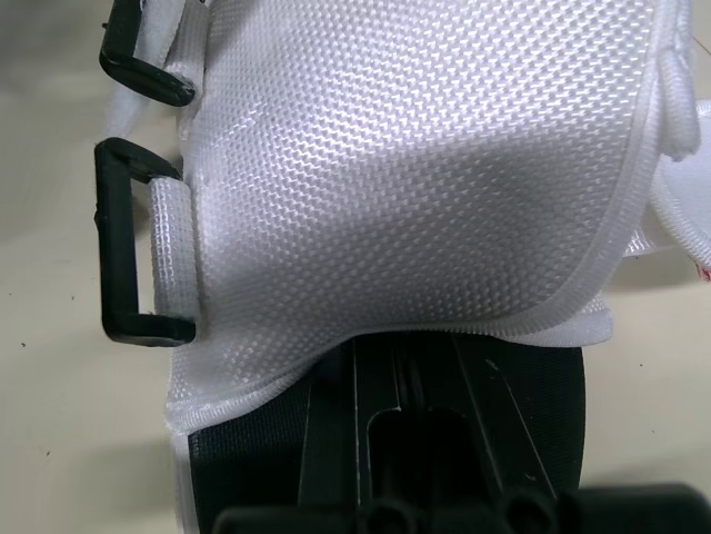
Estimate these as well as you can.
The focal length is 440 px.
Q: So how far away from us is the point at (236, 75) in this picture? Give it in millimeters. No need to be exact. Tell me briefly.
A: Depth: 78 millimeters.
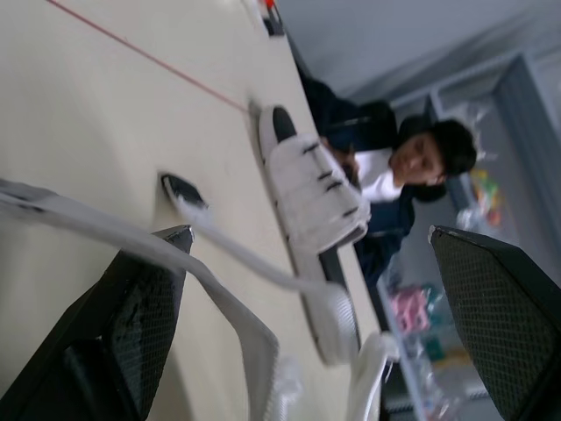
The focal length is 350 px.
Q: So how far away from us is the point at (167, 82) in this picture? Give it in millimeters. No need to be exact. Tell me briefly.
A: Depth: 207 millimeters.
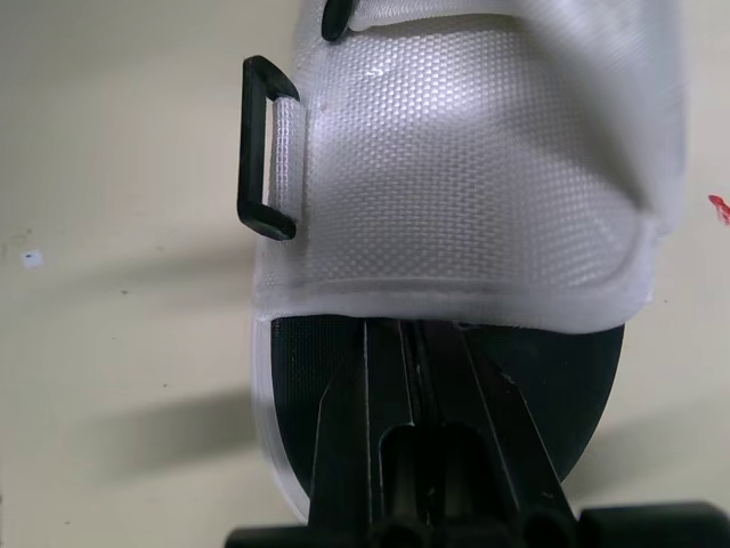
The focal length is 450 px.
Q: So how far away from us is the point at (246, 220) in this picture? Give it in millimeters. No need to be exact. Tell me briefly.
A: Depth: 75 millimeters.
